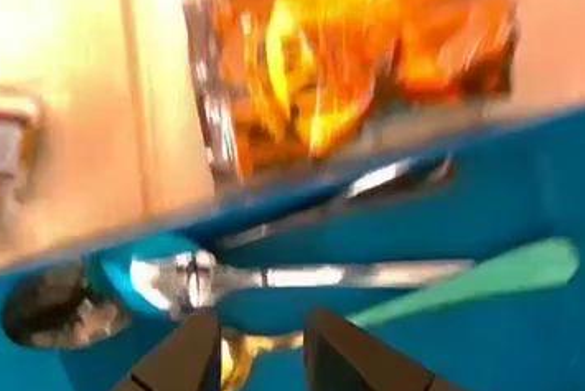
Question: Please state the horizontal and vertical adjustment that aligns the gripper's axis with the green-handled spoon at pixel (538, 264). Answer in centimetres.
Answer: Right 12.5 cm; down 3.2 cm.

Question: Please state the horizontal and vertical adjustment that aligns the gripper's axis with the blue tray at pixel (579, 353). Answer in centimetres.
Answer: Right 15.1 cm; down 7.5 cm.

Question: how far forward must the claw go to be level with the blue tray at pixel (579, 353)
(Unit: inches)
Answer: 4.2 in.

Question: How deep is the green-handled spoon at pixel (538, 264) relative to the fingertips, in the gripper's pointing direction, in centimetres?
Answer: 10.9 cm.

